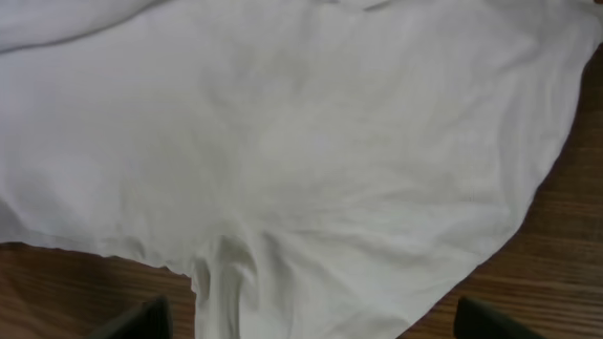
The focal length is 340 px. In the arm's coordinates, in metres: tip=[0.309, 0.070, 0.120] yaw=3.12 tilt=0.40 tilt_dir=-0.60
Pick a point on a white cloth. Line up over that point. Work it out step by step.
White cloth: at (295, 148)
Going straight down, the gripper lands at: (390, 202)
Error right in the picture ≈ -0.066 m
Error up in the picture ≈ 0.031 m
Picture right, in the arm's axes = (cos(yaw), sin(yaw)) = (cos(3.12), sin(3.12)) = (-1.000, 0.022)
Picture up, in the arm's axes = (-sin(yaw), cos(yaw)) = (-0.022, -1.000)
Move = error right × picture right + error up × picture up = -0.066 × (-1.000, 0.022) + 0.031 × (-0.022, -1.000) = (0.065, -0.032) m
New position = tip + move = (0.309, 0.070) + (0.065, -0.032) = (0.374, 0.038) m
Length of the move = √(0.065² + (-0.032)²) = 0.072 m
Lined up to begin with (within 0.02 m)? 0.072 ≥ 0.02, so no
